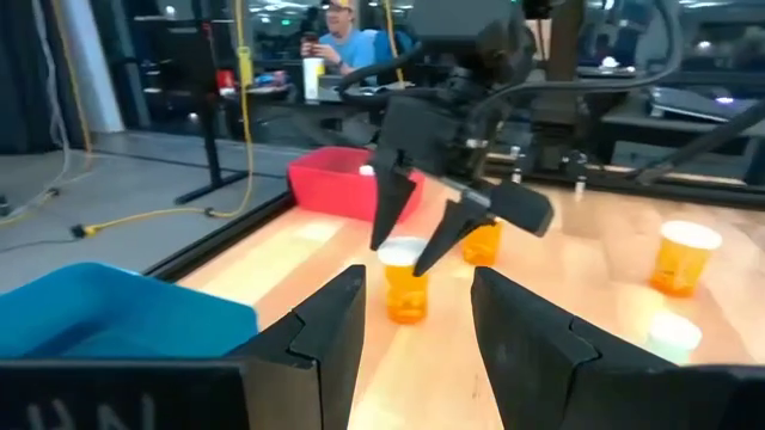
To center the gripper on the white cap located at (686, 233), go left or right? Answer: To bring the tool in line with the white cap located at (686, 233), nudge it right.
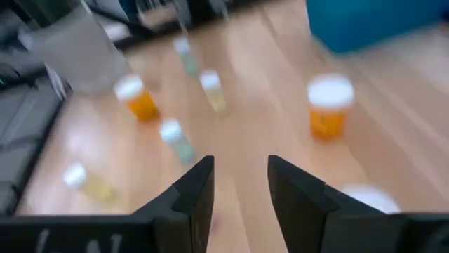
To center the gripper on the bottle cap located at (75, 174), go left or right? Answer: To bring the tool in line with the bottle cap located at (75, 174), nudge it left.
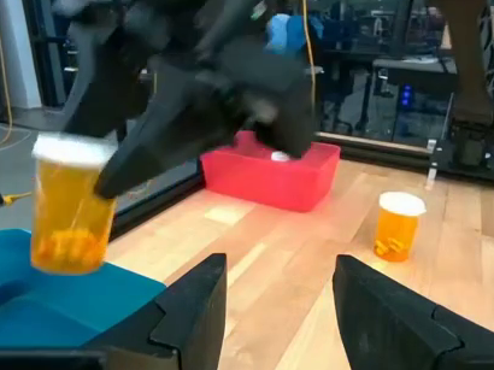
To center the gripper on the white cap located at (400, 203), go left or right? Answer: To bring the tool in line with the white cap located at (400, 203), nudge it right.
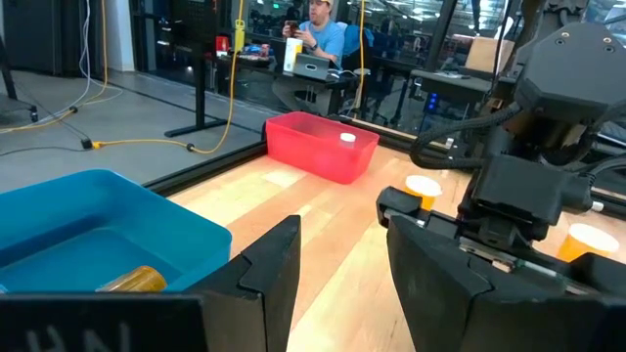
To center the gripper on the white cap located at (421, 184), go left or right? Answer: To bring the tool in line with the white cap located at (421, 184), nudge it right.
